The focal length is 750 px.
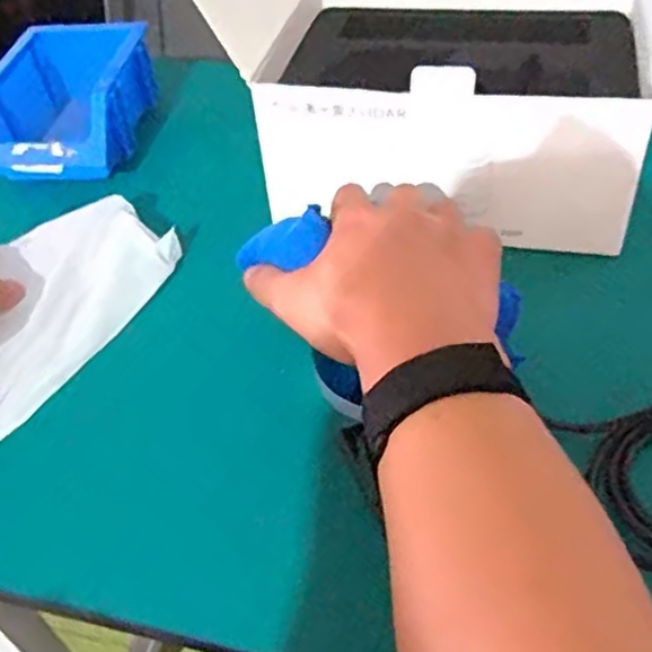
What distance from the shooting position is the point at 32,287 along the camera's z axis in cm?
49.2

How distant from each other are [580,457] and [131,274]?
0.326 meters

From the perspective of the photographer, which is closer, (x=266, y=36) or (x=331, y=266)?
(x=331, y=266)

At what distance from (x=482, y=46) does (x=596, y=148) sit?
0.443ft

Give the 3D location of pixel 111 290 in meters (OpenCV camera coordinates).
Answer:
(-0.152, -0.025, 0.528)

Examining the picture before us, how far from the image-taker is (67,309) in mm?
506

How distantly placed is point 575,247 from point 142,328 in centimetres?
31.2

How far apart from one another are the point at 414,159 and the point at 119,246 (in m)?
0.222

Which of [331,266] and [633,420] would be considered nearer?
[331,266]

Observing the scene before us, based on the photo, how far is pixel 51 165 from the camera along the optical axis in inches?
24.21

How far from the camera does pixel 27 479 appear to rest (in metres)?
0.440

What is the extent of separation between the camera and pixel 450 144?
0.498m

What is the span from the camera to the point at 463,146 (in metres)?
0.498

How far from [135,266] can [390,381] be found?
0.292m

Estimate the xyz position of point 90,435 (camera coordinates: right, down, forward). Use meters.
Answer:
(-0.145, 0.068, 0.460)

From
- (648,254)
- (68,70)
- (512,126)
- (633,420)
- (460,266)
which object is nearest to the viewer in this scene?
(460,266)

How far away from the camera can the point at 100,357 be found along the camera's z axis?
497 mm

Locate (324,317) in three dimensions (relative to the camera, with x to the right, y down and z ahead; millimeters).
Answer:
(-1, -4, 361)

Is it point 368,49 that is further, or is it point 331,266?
point 368,49

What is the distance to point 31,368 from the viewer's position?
1.555ft

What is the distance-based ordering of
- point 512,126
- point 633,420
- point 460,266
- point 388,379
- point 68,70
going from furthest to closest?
point 68,70, point 512,126, point 633,420, point 460,266, point 388,379

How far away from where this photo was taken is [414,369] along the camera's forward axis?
0.304 m
